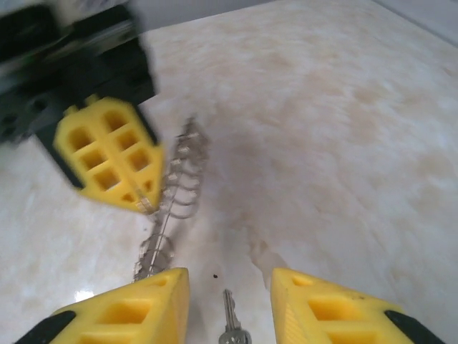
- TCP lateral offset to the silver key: right 0.3 cm
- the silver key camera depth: 22.8 cm
